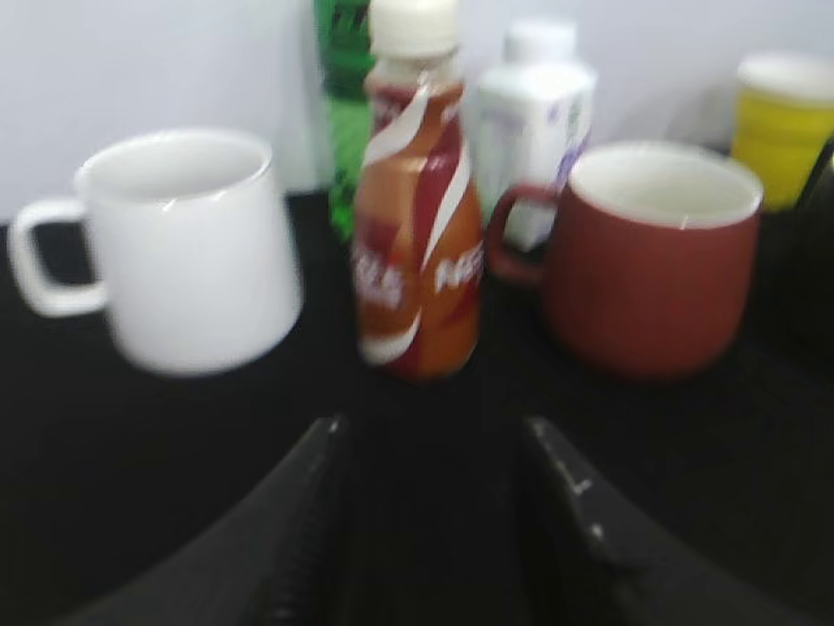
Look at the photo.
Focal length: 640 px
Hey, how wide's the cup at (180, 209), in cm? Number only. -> 12.1
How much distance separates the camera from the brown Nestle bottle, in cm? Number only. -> 24.7
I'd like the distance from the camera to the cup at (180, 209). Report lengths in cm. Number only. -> 25.3
